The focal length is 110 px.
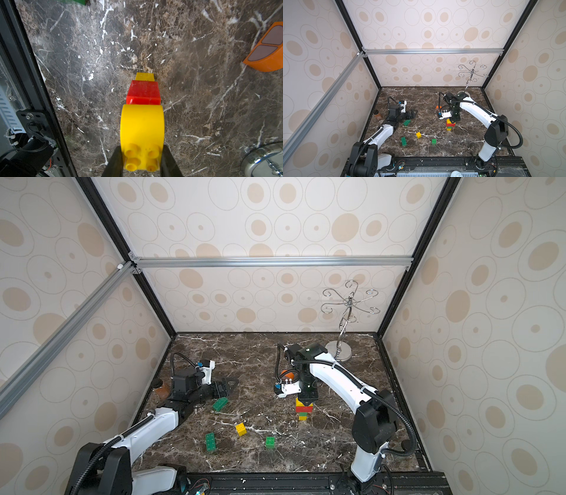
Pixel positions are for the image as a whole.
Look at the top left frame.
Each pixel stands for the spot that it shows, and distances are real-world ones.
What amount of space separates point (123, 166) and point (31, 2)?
257 millimetres

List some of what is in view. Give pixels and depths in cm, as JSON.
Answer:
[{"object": "yellow dome", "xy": [142, 127], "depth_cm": 8.0}]

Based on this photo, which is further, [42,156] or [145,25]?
[42,156]

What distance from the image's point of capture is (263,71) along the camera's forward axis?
0.649ft

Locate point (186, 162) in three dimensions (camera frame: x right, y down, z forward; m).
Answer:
(0.130, 0.199, 0.311)

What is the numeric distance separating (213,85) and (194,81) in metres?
0.04

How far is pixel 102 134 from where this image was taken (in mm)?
282

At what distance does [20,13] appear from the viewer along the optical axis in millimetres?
178

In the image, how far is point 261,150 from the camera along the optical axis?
0.880 feet

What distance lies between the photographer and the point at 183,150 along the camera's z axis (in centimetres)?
29.1

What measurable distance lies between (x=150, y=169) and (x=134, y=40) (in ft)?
0.56

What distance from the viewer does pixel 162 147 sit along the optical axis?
0.08m

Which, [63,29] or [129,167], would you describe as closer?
[129,167]

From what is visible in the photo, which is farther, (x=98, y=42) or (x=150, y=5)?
(x=98, y=42)

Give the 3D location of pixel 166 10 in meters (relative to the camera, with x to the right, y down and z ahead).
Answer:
(0.039, -0.112, 0.167)

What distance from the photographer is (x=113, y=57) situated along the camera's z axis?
20.0 cm

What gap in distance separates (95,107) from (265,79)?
343 millimetres

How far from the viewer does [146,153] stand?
3.28 inches
